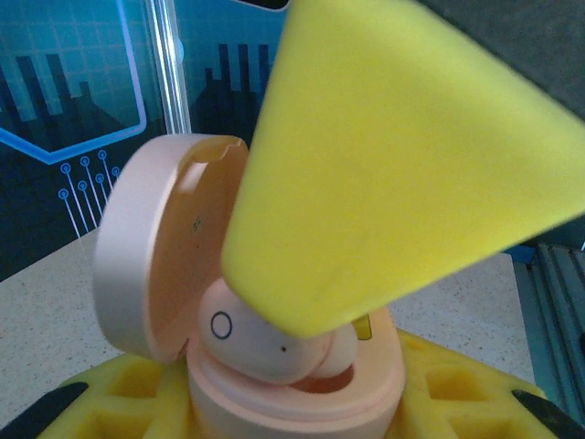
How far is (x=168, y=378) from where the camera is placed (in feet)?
0.236

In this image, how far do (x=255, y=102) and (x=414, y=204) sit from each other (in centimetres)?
71.0

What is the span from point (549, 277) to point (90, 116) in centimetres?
77.8

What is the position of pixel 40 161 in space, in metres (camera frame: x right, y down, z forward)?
(-0.391, -0.089, 0.546)

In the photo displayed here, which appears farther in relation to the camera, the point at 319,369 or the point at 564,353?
the point at 564,353

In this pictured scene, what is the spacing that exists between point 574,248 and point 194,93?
2.487 feet

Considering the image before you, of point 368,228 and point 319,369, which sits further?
point 319,369

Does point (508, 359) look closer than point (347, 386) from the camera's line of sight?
No

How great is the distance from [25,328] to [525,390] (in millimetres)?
542

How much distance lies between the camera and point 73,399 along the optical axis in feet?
0.215

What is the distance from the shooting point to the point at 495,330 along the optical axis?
1.423 feet

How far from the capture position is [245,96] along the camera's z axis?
0.702 m

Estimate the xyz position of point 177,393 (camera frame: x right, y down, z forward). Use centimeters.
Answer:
(-2.2, 3.3, 6.7)

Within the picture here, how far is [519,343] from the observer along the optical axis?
0.415 m

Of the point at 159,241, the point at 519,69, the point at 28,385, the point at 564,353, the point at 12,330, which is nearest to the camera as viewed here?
the point at 519,69

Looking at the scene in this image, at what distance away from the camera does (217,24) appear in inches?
25.88

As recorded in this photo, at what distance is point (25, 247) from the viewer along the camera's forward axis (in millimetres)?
548

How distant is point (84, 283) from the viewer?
0.516m

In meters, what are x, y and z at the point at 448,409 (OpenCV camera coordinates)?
(0.028, 0.034, 0.062)

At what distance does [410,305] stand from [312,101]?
48.6 cm

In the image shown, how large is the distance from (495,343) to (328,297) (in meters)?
0.465

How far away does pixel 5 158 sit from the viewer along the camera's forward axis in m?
0.502

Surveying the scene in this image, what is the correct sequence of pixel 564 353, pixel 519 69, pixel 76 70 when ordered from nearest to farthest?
1. pixel 519 69
2. pixel 564 353
3. pixel 76 70
